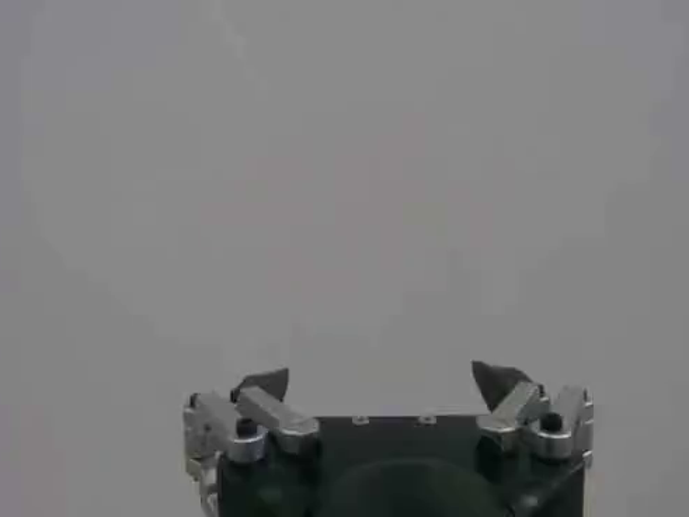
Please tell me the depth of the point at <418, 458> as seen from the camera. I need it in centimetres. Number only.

11.4

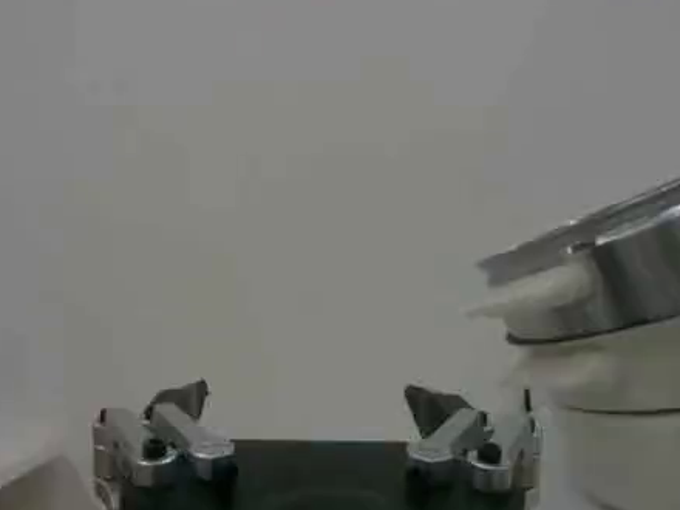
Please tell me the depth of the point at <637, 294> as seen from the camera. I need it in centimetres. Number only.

34.8

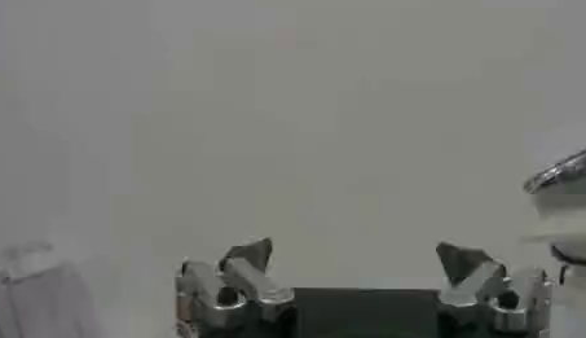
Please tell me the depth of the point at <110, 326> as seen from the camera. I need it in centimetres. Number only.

69.6

